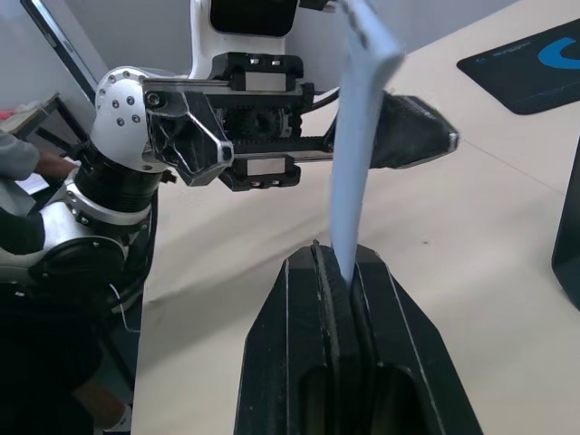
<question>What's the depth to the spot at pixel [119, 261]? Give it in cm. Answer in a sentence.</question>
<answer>The distance from the camera to the spot at pixel [119, 261] is 29.3 centimetres.</answer>
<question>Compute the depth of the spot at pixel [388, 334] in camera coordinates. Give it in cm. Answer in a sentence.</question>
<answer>From the viewpoint of this photo, the spot at pixel [388, 334] is 6.0 centimetres away.</answer>
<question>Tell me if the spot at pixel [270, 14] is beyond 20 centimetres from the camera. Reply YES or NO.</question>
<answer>NO</answer>
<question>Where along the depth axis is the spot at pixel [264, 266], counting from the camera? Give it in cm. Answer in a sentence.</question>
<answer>From the viewpoint of this photo, the spot at pixel [264, 266] is 34.8 centimetres away.</answer>
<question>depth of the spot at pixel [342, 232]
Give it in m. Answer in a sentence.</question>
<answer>The camera is separated from the spot at pixel [342, 232] by 0.072 metres.</answer>
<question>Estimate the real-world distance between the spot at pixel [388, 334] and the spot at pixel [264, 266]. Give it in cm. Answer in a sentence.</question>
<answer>The real-world distance between the spot at pixel [388, 334] and the spot at pixel [264, 266] is approximately 29.2 centimetres.</answer>
